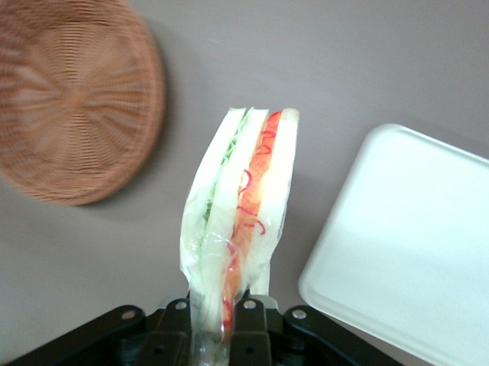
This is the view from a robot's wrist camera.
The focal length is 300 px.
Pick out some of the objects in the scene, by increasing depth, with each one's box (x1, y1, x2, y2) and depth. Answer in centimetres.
1. white plastic tray: [300, 124, 489, 366]; 38.1 cm
2. brown wicker basket: [0, 0, 164, 205]; 42.3 cm

